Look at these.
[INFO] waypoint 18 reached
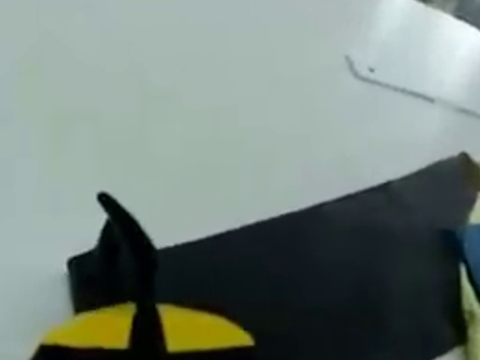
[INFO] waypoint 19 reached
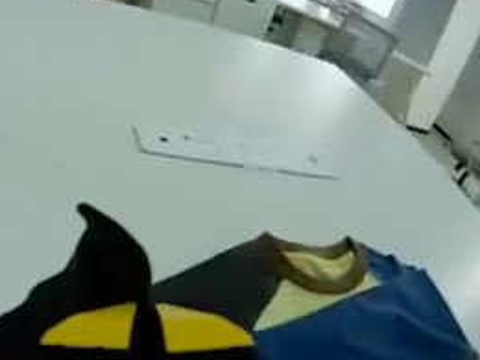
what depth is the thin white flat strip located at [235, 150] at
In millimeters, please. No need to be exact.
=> ~493 mm
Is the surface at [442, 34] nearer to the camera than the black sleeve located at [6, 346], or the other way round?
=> the black sleeve located at [6, 346]
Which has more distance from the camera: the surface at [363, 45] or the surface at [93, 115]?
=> the surface at [363, 45]
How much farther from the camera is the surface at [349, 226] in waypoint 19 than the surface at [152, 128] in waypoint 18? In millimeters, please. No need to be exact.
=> 189 mm
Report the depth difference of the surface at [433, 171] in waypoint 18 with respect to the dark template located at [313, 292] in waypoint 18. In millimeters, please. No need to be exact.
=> ~130 mm
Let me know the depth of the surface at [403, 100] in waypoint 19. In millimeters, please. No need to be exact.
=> ~3968 mm
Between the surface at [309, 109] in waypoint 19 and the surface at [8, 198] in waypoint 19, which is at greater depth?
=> the surface at [309, 109] in waypoint 19
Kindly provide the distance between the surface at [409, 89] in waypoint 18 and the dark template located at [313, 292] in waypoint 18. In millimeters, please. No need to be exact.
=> ~359 mm
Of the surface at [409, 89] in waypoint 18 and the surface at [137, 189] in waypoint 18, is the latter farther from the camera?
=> no
